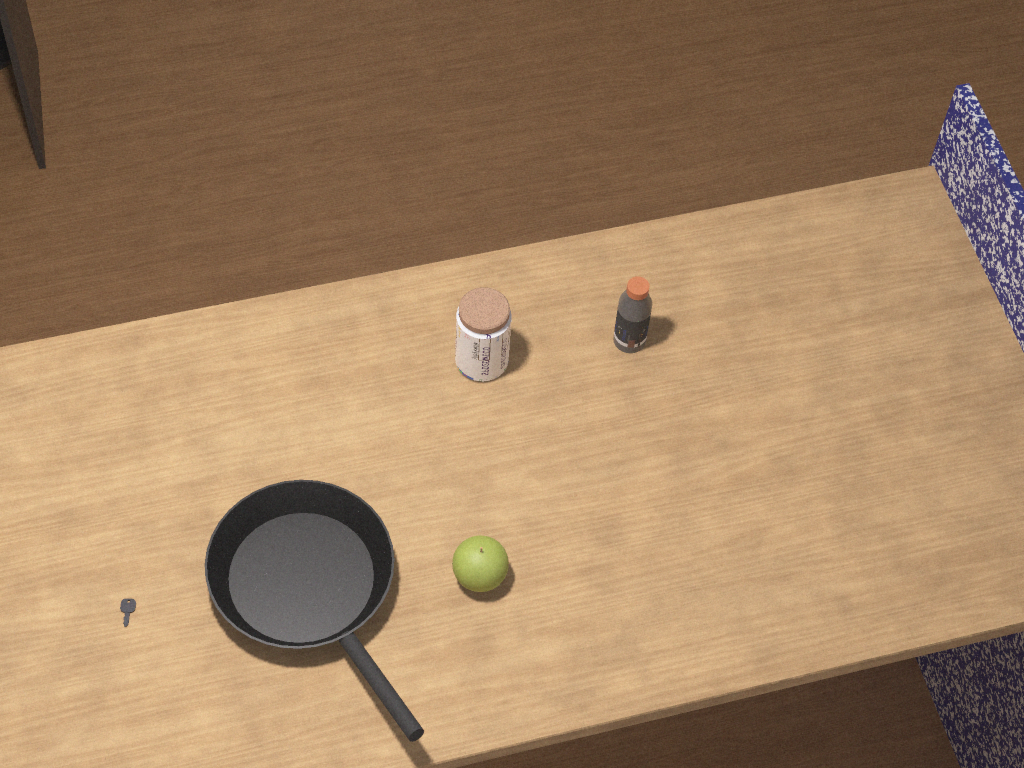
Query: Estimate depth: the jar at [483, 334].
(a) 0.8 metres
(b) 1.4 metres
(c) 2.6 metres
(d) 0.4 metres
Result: (c)
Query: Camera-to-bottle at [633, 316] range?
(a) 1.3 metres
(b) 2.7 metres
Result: (b)
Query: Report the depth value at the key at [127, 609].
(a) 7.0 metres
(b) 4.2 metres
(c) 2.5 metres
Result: (c)
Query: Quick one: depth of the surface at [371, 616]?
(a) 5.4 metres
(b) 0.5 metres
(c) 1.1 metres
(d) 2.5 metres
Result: (d)
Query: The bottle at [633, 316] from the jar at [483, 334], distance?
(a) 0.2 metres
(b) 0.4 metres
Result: (a)
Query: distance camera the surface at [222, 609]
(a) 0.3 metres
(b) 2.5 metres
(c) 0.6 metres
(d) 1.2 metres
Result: (b)
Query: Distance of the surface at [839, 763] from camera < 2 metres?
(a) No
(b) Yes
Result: (a)
